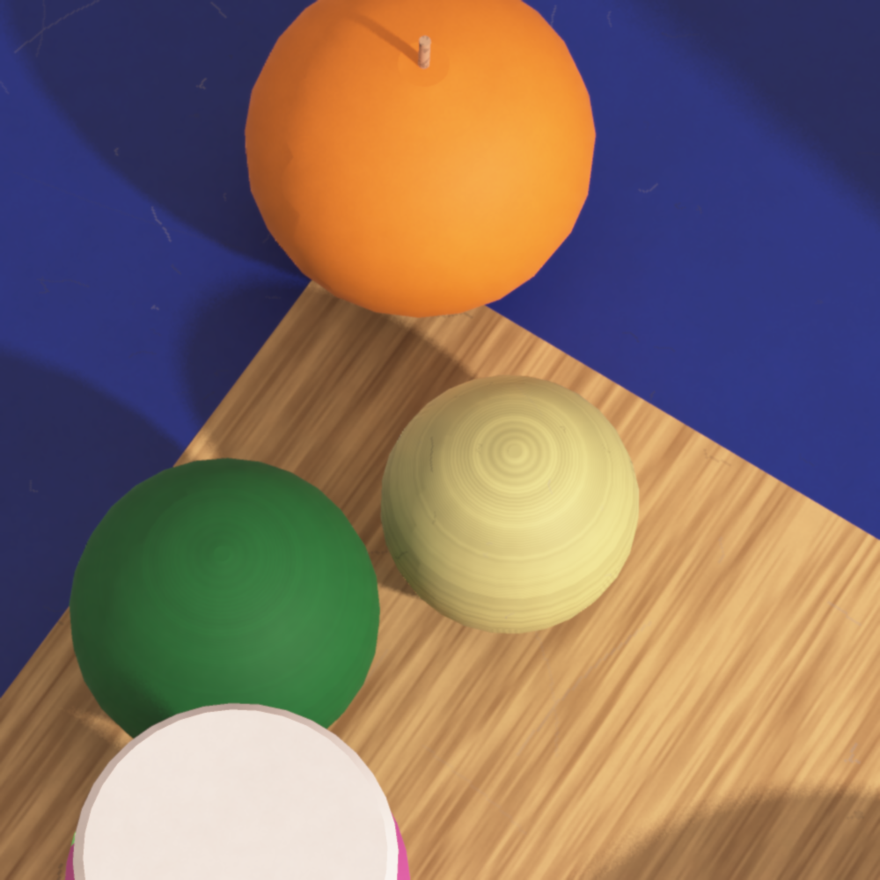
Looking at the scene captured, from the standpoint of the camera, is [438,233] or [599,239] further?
[599,239]

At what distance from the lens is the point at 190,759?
2.533 feet

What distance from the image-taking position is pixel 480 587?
87.8 centimetres

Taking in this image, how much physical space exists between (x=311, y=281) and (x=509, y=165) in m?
0.077

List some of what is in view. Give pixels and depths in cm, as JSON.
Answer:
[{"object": "ball", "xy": [509, 503], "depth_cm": 87.1}]

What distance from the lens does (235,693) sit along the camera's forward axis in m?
0.852

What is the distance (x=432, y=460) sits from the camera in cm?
87.8

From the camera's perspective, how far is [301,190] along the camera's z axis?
2.951ft

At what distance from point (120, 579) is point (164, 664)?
21mm

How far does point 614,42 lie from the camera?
980 millimetres

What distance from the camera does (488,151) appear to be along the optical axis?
0.891 meters

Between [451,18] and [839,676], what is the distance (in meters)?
0.170

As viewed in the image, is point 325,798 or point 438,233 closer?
point 325,798

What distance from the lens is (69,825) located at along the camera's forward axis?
2.940 feet

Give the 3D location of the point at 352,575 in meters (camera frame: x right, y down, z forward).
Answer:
(-0.018, 0.029, 0.865)

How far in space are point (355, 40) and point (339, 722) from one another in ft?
0.493

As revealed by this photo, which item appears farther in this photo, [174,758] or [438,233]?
[438,233]

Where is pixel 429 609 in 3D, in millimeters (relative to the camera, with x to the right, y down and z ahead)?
(-2, 38, 919)
